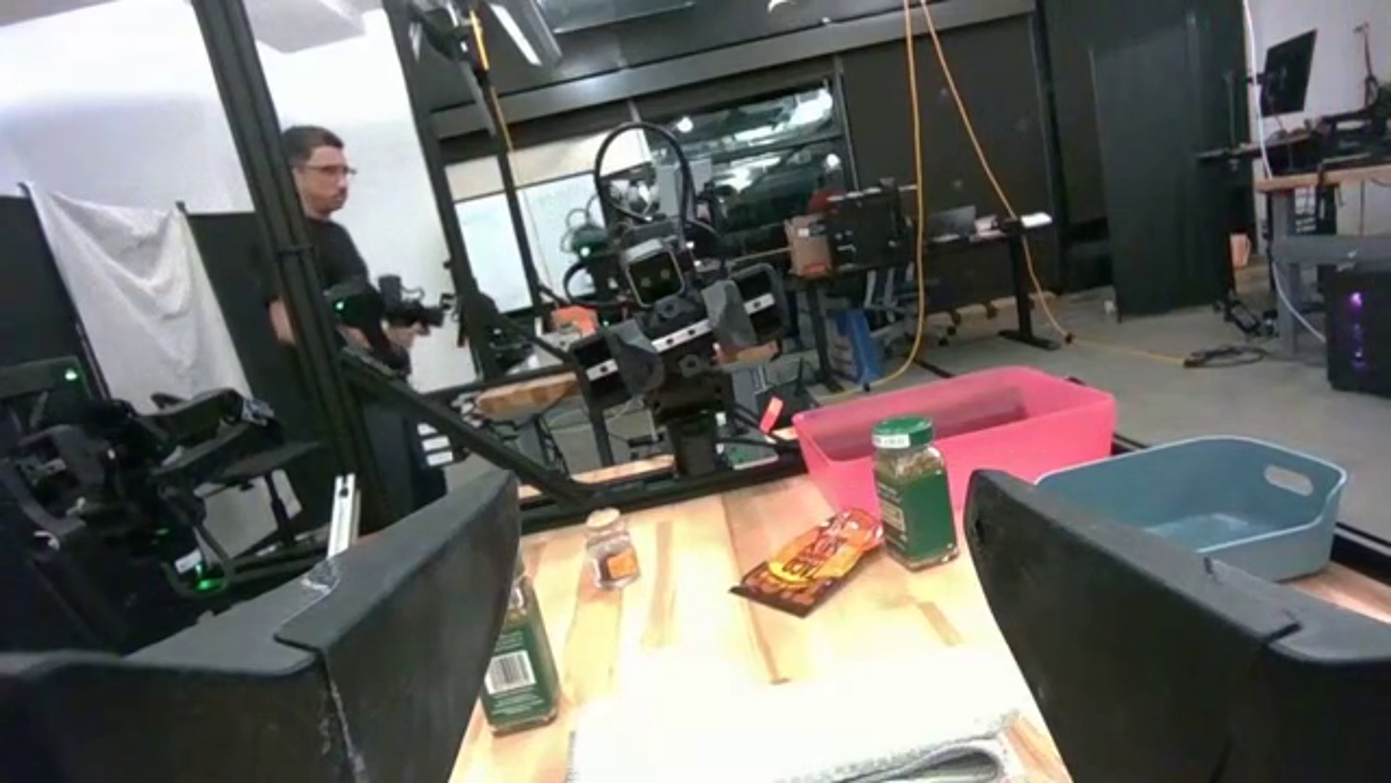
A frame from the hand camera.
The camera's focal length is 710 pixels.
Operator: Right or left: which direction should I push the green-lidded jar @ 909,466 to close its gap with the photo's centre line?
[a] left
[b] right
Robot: a
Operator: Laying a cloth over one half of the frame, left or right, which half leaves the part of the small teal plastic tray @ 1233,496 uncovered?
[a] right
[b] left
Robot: b
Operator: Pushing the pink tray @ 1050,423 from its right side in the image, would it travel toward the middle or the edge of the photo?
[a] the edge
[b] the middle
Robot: b
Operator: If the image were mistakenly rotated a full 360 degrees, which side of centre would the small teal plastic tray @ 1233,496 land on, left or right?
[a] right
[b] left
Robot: a
